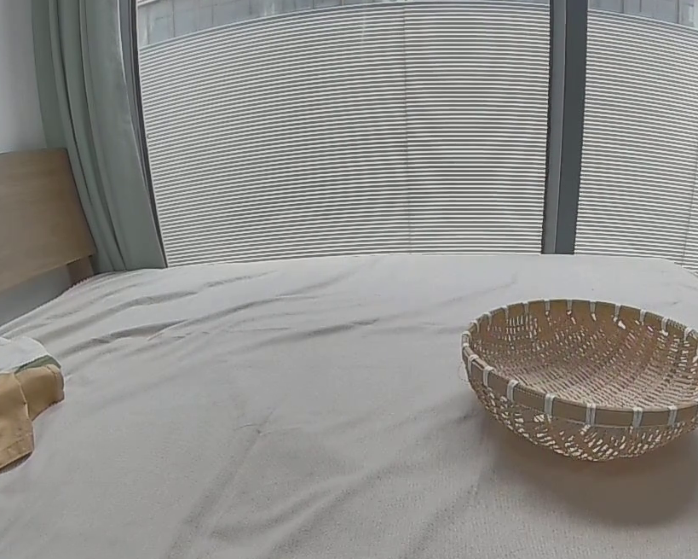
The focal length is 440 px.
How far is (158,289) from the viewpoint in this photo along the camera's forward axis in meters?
1.211

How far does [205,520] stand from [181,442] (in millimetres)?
142

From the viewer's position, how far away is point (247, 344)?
70.7 centimetres

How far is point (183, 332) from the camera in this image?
31.97 inches

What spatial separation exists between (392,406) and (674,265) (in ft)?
3.761

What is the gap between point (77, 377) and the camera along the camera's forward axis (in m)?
0.687

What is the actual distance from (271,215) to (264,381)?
1.111 meters

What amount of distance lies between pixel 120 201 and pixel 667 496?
1.706m

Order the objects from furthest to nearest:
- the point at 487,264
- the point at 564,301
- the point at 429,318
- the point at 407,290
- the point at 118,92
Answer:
the point at 118,92 > the point at 487,264 > the point at 407,290 > the point at 429,318 > the point at 564,301

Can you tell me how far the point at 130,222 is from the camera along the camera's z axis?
5.107 feet

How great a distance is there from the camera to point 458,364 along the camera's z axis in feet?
1.827

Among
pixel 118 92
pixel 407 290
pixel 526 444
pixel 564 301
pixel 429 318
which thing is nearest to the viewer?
pixel 526 444

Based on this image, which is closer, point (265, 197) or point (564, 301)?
point (564, 301)

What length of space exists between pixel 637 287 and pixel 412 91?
942 millimetres

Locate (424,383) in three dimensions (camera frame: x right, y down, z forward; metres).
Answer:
(0.090, 0.123, 0.517)

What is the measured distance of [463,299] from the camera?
2.751 feet

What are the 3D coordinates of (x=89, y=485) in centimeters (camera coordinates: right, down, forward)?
(-27.8, 18.9, 40.0)

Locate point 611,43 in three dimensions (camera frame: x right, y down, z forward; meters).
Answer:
(0.747, -0.780, 1.202)

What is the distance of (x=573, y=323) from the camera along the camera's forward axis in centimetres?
52.2

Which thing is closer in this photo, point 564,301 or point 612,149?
point 564,301

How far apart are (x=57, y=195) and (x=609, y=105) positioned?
5.878ft

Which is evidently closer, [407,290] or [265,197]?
[407,290]

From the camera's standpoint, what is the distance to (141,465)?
1.390 feet
